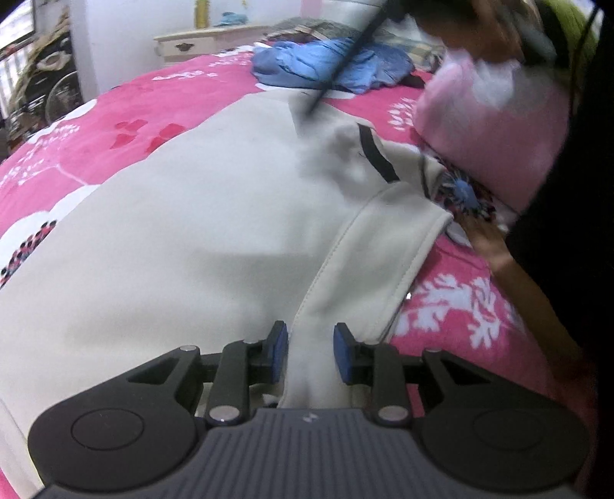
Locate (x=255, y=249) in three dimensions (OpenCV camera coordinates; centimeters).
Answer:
(-3.4, -0.7, 16.5)

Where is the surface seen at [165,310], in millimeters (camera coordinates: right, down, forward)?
(-74, 25, 129)

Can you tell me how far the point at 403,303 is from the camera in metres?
0.192

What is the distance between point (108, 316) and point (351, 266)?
0.140 m

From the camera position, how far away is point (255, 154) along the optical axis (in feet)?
0.750

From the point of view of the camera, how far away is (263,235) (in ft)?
0.567

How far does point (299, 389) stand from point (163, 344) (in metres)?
0.069

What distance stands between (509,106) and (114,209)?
0.388 metres

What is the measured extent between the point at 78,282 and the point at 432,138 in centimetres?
40.8

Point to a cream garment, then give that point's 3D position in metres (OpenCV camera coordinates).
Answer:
[191, 238], at (-0.074, -0.014, 0.163)

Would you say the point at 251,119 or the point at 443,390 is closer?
the point at 443,390

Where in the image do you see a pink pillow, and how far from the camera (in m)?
[487,127], 0.255 m

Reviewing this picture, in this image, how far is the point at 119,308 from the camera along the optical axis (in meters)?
0.123

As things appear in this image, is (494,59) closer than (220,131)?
Yes

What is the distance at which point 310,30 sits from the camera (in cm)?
78.5

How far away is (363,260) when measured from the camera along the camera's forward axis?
0.171 meters

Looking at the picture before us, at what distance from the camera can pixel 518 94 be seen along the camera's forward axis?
0.212 m

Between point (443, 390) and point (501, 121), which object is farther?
point (501, 121)

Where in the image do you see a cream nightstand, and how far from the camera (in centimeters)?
[207,42], 100.2 centimeters

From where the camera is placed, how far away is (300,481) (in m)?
0.040

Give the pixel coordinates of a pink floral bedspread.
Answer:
(153, 114)
